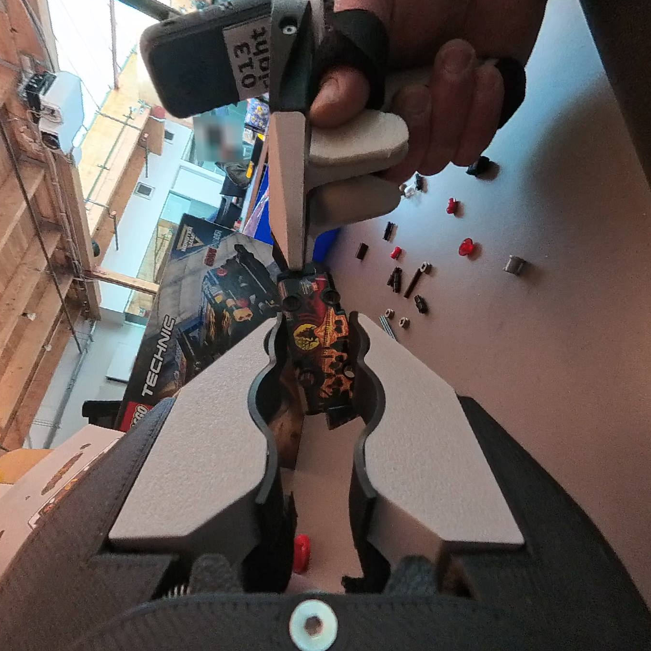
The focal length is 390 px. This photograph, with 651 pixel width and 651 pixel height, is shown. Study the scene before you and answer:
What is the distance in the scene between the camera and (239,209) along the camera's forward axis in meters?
4.194

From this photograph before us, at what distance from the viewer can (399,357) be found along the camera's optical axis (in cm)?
10.9

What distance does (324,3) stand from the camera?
0.223 meters

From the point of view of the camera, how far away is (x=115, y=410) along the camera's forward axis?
3.140 ft

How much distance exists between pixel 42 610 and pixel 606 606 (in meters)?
0.079

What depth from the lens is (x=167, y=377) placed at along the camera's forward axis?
1.301 feet

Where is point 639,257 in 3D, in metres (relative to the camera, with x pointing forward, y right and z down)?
(0.147, 0.115, -0.024)

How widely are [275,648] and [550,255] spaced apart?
19.3 centimetres

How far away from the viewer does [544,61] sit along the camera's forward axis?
0.237 meters

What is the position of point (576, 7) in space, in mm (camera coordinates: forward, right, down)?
(226, 134, -168)

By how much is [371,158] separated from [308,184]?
28 millimetres

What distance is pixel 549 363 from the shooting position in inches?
6.51

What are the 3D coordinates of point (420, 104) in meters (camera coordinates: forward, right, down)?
(0.195, 0.045, -0.104)

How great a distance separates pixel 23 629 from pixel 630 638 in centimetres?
8.2

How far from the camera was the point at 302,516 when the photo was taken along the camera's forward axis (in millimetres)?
357

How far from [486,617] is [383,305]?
29.3cm

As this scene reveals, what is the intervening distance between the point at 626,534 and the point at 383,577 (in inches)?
5.54

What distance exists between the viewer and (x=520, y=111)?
0.244m
